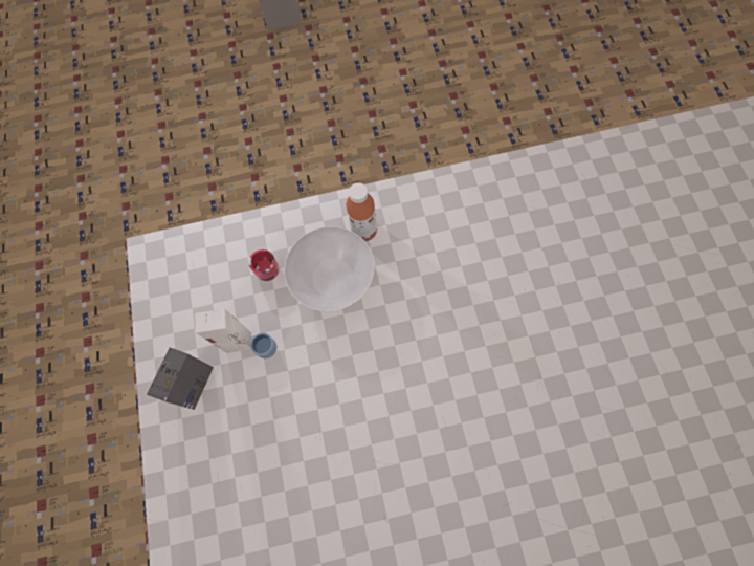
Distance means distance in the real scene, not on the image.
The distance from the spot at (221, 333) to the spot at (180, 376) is 0.092 meters.
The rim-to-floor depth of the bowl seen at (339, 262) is 0.050 meters.
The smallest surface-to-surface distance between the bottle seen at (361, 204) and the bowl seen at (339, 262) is 0.010 meters.
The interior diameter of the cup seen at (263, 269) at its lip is 0.040 meters.
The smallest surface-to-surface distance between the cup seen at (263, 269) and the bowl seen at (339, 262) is 0.026 meters.
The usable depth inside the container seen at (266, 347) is 0.024 meters.
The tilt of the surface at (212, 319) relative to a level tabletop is 0°.
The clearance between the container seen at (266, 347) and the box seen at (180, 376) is 0.077 meters.
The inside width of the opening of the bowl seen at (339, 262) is 0.157 meters.
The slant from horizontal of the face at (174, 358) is 0°.
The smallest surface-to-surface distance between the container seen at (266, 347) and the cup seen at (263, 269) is 0.105 meters.
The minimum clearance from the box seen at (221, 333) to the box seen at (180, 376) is 0.032 meters.
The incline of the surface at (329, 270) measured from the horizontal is 0°.
